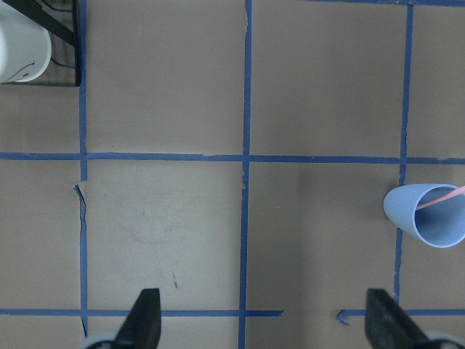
What lateral correction lines the TCP up with the cup at (x=425, y=216)? Write numbers in words. two hundred sixty-nine millimetres right
Still short of the cup at (x=425, y=216) after the jaws advance 500 millimetres straight ahead? True or false? false
